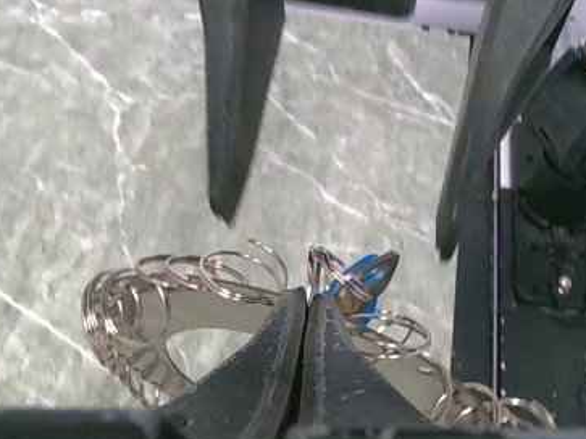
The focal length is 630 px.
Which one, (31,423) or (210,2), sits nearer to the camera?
(31,423)

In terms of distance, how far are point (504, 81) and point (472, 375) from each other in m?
0.356

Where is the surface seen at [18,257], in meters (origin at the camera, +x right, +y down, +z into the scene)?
(-0.212, 0.030, 0.503)

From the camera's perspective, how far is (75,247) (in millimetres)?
510

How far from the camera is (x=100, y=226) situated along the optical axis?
0.523 m

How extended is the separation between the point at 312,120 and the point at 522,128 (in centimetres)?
19.7

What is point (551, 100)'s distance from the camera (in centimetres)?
43.2

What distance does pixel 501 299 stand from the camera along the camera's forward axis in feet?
1.582

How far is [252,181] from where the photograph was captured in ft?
1.819

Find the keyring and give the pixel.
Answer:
(170, 309)

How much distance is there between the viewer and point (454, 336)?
1.530 ft

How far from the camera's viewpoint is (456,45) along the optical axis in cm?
67.8

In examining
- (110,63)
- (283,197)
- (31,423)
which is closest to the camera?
(31,423)

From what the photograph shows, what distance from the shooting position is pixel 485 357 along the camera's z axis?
45.6 centimetres

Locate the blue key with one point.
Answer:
[364,271]

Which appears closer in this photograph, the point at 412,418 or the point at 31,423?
the point at 31,423

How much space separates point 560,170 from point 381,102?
205 mm

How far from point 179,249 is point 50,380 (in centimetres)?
13.4

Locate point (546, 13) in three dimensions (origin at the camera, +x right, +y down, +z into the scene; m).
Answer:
(0.053, -0.043, 0.128)
